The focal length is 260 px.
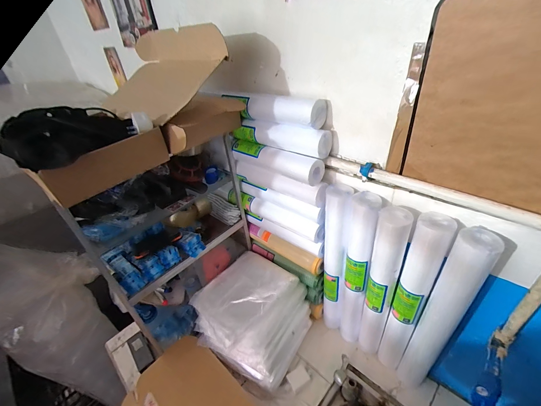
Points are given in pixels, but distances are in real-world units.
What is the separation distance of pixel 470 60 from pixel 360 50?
172 mm

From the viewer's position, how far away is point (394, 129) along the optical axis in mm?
477

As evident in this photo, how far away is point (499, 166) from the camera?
39.3cm

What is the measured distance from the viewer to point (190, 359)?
739mm

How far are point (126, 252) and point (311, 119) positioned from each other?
60.7 cm

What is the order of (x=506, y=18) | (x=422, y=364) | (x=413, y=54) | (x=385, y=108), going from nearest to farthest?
(x=506, y=18), (x=413, y=54), (x=385, y=108), (x=422, y=364)

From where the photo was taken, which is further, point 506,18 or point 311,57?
point 311,57

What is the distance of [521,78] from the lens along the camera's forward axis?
0.329 meters

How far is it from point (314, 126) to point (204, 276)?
56.4cm

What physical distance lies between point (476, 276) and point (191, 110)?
58.3cm

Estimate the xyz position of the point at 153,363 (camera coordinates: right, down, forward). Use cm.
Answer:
(-33.7, 46.4, 74.8)

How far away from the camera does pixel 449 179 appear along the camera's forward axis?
17.69 inches

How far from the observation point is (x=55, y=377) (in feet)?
3.262

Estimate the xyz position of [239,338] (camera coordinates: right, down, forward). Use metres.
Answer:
(-0.081, 0.349, 0.665)

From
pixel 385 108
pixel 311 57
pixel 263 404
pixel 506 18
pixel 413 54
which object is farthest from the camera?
pixel 263 404

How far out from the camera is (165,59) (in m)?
0.729

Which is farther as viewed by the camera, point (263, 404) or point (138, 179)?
point (263, 404)

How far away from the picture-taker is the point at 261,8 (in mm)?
548

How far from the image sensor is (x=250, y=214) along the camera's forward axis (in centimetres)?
83.1

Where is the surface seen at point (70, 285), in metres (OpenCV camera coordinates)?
(-0.743, 0.304, 0.961)

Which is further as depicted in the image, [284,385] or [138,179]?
[284,385]

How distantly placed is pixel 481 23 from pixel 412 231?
0.326m

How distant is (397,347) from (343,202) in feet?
1.391
